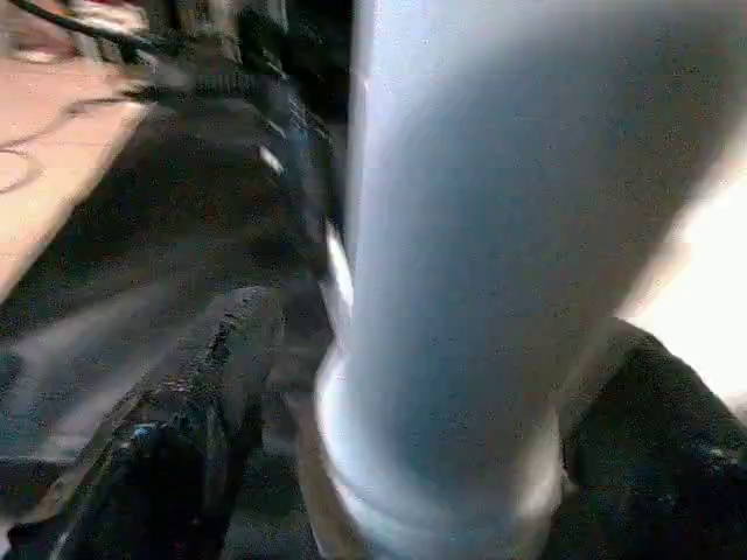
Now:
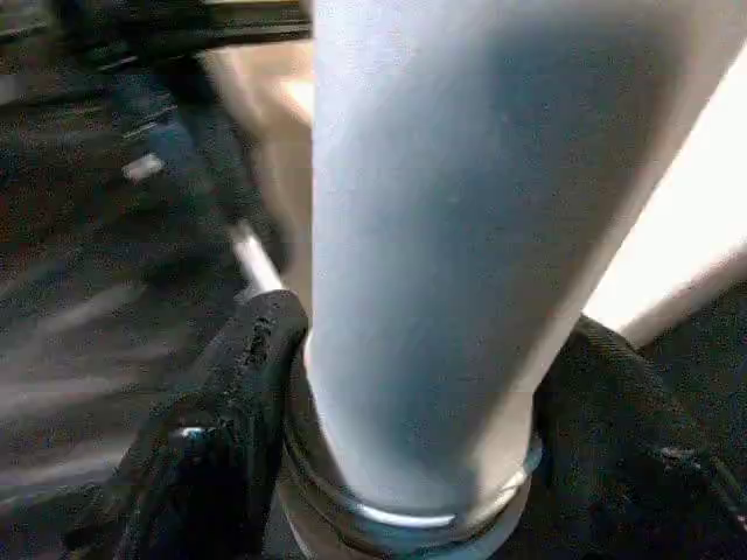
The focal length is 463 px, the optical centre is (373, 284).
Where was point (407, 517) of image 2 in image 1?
out of view
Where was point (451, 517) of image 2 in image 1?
out of view
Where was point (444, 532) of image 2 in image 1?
out of view
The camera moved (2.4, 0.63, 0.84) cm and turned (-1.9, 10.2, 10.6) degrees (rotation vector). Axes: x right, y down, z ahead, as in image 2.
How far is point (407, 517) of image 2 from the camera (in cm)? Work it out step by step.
In image 1: out of view, so can't triangulate
Depth ≈ 7.7 cm
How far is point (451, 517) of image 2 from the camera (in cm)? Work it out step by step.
In image 1: out of view, so can't triangulate
Depth ≈ 7.7 cm
